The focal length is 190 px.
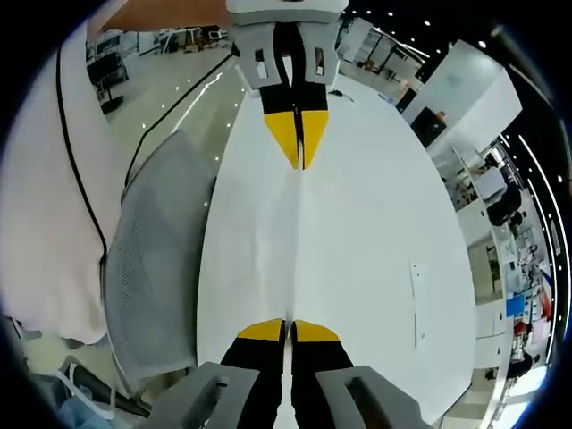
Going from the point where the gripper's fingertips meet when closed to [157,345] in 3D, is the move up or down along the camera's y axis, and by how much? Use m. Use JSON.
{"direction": "down", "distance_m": 0.121}

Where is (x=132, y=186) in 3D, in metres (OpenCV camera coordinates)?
(-0.251, -0.072, 0.226)

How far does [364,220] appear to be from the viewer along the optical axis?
1.647ft

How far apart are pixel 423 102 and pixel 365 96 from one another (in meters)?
1.985

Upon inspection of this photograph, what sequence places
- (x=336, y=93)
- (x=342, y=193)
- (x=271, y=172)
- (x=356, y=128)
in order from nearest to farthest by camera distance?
1. (x=271, y=172)
2. (x=342, y=193)
3. (x=356, y=128)
4. (x=336, y=93)

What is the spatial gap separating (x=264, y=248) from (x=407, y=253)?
444 mm

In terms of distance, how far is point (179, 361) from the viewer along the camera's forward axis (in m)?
0.226

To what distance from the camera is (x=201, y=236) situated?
38.7cm

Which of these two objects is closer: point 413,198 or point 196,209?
point 196,209

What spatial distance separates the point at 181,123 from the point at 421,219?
2.455 metres

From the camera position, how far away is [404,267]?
479 mm

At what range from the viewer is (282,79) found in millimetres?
101

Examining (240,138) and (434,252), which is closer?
(240,138)

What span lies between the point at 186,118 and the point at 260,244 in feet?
7.624

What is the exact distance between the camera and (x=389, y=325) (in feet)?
1.288

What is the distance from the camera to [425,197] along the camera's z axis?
2.214 ft

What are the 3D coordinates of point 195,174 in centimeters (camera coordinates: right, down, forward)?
(-20.3, -12.4, 37.1)

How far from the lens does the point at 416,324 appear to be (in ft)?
1.357

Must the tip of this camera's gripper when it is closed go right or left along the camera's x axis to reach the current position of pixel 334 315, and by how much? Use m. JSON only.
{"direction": "right", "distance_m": 0.093}

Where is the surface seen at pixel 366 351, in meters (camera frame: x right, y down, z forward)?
(0.190, 0.287, 0.352)

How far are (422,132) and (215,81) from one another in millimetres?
3333

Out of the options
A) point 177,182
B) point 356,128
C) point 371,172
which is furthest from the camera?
point 356,128

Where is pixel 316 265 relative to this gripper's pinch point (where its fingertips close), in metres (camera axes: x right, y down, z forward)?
(0.055, 0.023, 0.281)

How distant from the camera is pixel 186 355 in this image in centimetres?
24.9

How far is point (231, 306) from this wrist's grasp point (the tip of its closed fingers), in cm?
24.9

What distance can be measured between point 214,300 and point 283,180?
33.2cm

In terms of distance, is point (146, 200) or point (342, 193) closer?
point (146, 200)
